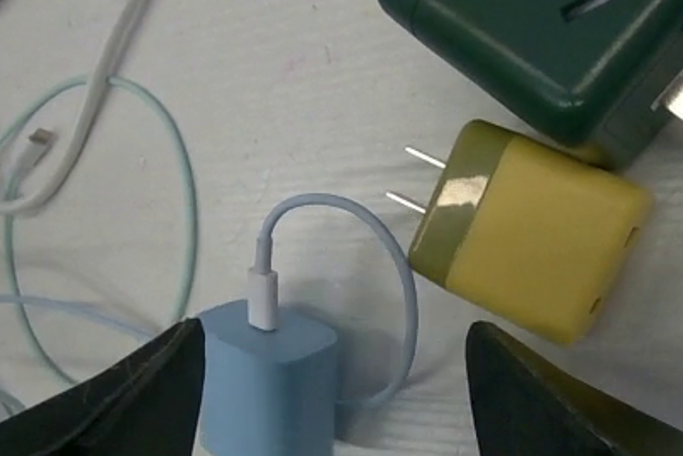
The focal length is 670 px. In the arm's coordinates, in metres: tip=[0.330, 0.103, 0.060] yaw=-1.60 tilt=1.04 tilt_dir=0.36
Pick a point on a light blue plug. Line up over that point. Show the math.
Light blue plug: pixel (272, 382)
Going straight down, the gripper lands at: (431, 327)
Gap right in the picture ~ -0.026 m
Gap up in the picture ~ -0.013 m
Picture right, in the arm's axes = (cos(yaw), sin(yaw)) = (cos(-1.60), sin(-1.60)) = (-0.029, -1.000)
Picture up, in the arm's axes = (-sin(yaw), cos(yaw)) = (1.000, -0.029)
Move = gap right * picture right + gap up * picture up = -0.026 * (-0.029, -1.000) + (-0.013) * (1.000, -0.029) = (-0.012, 0.026) m
New position = tip + move = (0.330, 0.103) + (-0.012, 0.026) = (0.318, 0.129) m
Distance to move = sqrt((-0.012)**2 + 0.026**2) = 0.029 m
Lined up before moving (within 0.02 m)? 0.029 >= 0.02, so no
